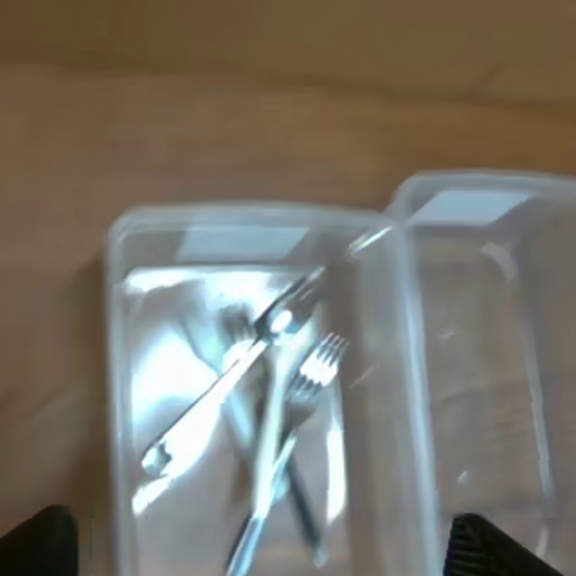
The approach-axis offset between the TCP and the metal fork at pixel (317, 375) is 33 centimetres.
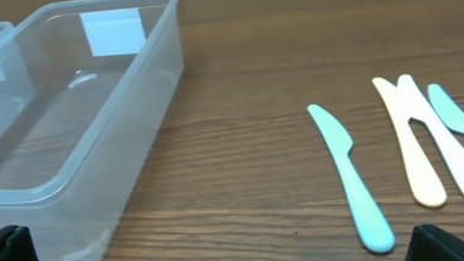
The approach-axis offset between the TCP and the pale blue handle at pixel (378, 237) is 13 centimetres.
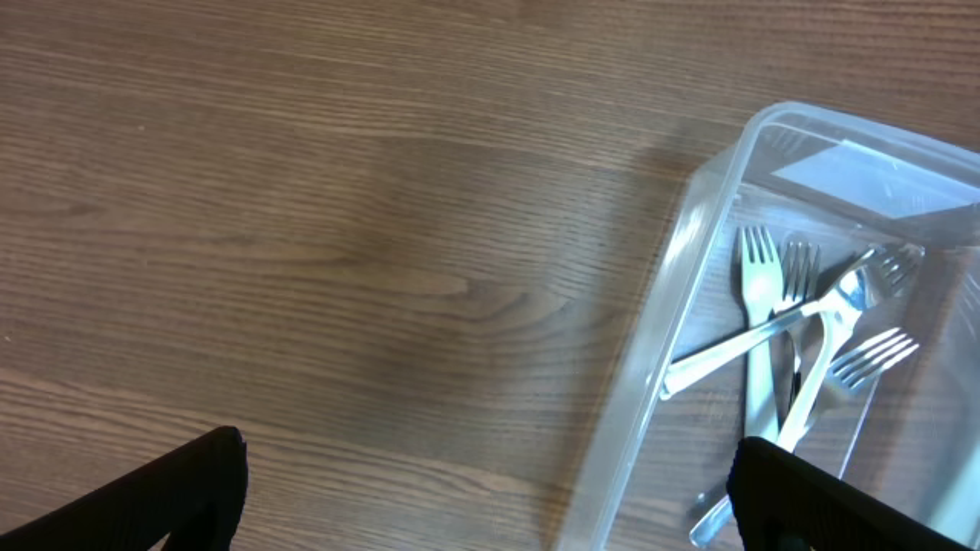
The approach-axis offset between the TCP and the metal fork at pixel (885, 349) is 20 centimetres.
